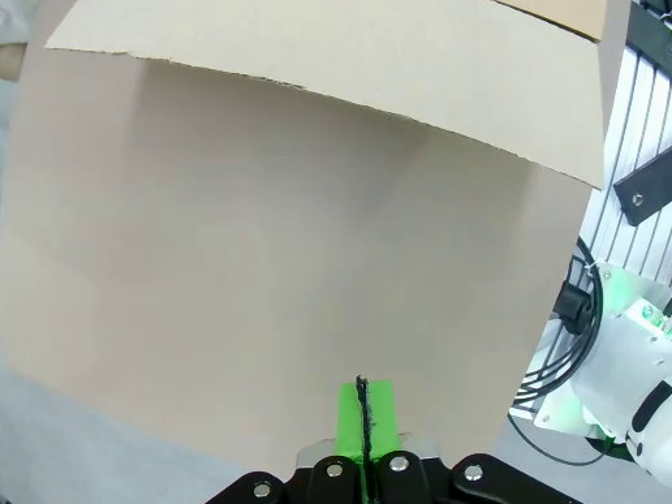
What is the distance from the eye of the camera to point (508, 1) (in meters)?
0.274

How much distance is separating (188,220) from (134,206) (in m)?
0.059

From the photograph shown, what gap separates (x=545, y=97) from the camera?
24.1 cm

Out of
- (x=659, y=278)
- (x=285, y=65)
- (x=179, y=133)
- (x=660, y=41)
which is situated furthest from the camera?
(x=659, y=278)

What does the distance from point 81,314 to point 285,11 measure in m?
0.386

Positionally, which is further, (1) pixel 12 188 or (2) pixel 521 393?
(2) pixel 521 393

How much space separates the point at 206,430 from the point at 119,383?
112mm

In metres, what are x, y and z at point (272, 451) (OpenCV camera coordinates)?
(-0.066, 0.211, 0.467)

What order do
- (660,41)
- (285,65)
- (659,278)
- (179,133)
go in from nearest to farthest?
(285,65), (179,133), (660,41), (659,278)

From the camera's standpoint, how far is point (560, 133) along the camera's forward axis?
0.760ft

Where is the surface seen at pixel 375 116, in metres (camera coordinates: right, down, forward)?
(0.035, -0.117, 0.395)

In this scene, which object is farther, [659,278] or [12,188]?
[659,278]

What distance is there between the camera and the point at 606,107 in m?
0.373

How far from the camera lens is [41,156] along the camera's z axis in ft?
1.407

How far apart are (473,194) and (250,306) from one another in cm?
22.8

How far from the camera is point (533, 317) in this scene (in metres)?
0.415

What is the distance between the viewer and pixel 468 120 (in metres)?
0.227

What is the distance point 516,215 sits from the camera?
40.0cm

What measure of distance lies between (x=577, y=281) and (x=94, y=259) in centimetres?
56.1

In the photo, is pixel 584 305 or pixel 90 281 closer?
pixel 90 281

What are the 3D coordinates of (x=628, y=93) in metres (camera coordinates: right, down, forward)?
(0.373, -0.206, 0.498)

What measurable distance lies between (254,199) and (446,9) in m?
0.235

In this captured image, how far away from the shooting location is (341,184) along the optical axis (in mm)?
409
